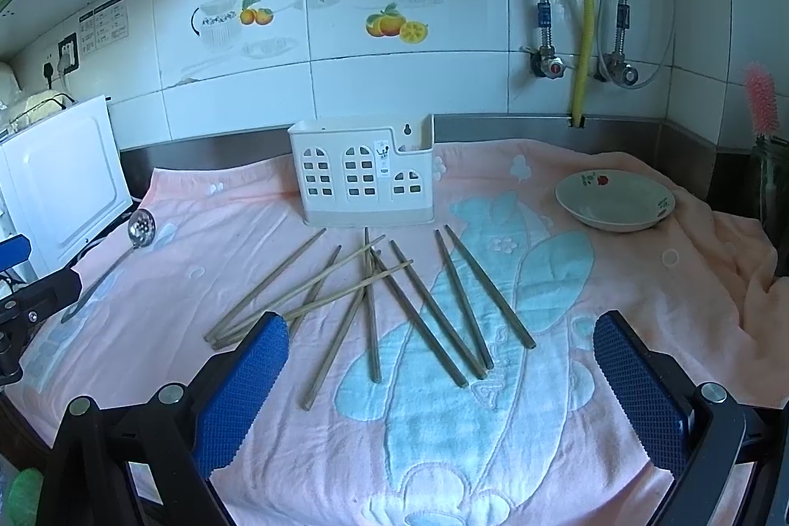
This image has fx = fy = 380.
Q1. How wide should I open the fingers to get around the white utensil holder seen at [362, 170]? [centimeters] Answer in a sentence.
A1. The physical width of the white utensil holder seen at [362, 170] comes out to 18.9 cm.

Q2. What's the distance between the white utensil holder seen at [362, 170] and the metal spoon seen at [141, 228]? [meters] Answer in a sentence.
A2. The distance of the white utensil holder seen at [362, 170] from the metal spoon seen at [141, 228] is about 0.395 m.

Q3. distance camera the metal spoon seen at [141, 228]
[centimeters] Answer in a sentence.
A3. Relative to the camera, the metal spoon seen at [141, 228] sits at a depth of 47.4 cm.

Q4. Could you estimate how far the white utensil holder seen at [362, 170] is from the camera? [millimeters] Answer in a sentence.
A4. The white utensil holder seen at [362, 170] appears at a camera distance of 486 mm.

